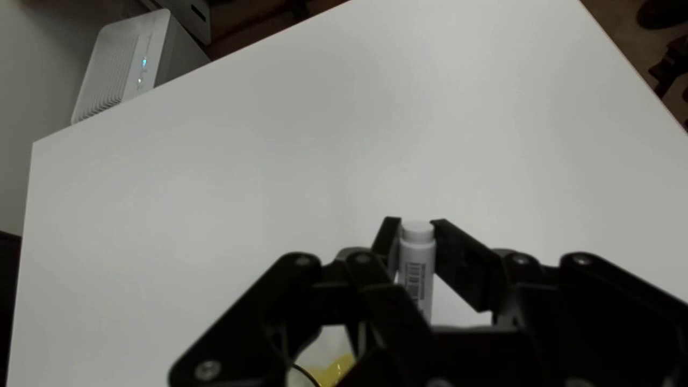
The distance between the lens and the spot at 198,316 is four hundred forty-eight millimetres.
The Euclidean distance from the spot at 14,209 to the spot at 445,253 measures one thousand fifty-six millimetres.
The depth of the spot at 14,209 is eight hundred seventy-two millimetres.
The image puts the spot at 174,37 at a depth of one thousand eighty-two millimetres.
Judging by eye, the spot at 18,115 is nine hundred thirty-eight millimetres from the camera.
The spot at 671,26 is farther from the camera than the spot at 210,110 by six hundred forty-seven millimetres.
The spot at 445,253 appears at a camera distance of one hundred forty-eight millimetres.
